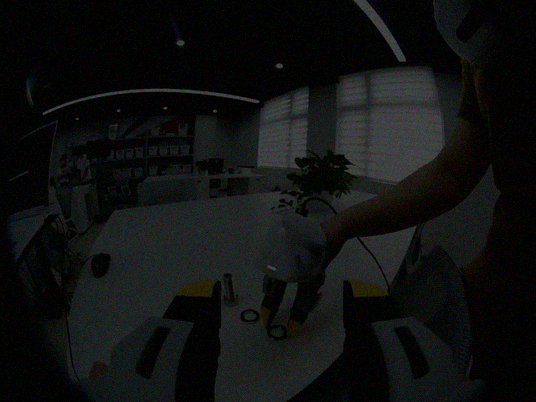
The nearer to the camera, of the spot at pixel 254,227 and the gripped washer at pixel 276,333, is the gripped washer at pixel 276,333.
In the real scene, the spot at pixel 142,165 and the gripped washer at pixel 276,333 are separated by 4.89 meters, point to point.
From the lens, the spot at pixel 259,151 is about 4.57 meters away.
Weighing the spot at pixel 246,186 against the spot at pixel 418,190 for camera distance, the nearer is the spot at pixel 418,190.
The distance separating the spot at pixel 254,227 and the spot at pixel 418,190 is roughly 0.62 meters.
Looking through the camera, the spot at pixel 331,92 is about 2.55 meters away.
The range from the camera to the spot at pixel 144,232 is 0.56 meters.
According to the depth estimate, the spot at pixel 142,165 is 3.51 meters from the camera.
